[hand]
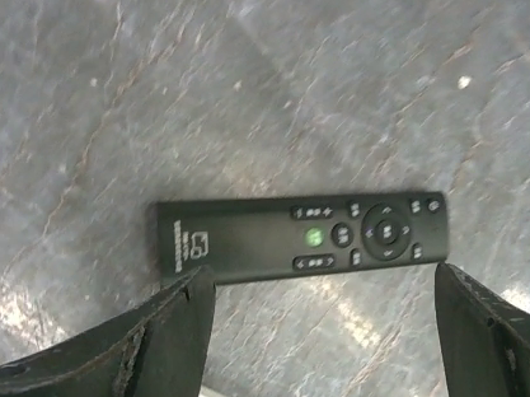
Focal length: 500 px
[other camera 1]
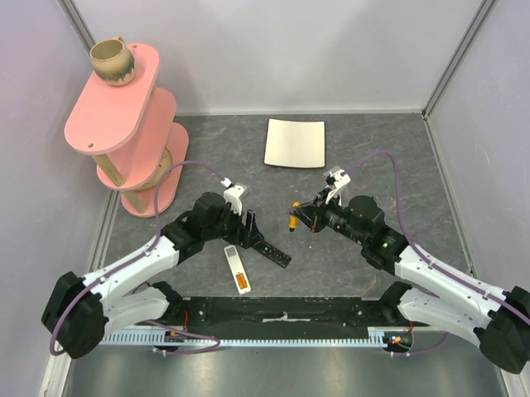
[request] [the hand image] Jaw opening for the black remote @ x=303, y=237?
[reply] 38 mm
